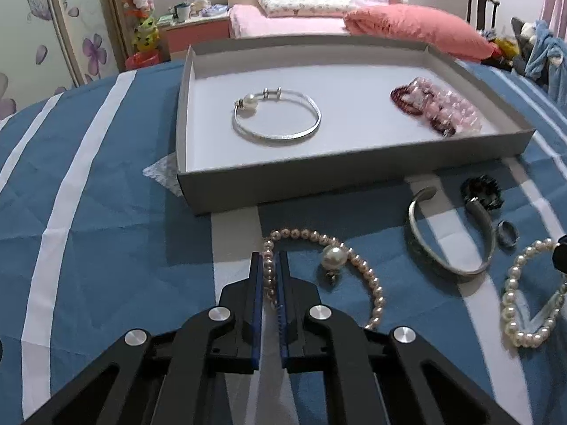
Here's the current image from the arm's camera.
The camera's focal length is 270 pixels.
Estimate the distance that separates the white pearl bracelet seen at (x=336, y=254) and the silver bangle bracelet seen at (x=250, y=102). about 148 mm
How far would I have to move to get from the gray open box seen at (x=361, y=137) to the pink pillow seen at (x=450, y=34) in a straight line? about 1261 mm
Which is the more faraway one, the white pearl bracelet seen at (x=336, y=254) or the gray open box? the gray open box
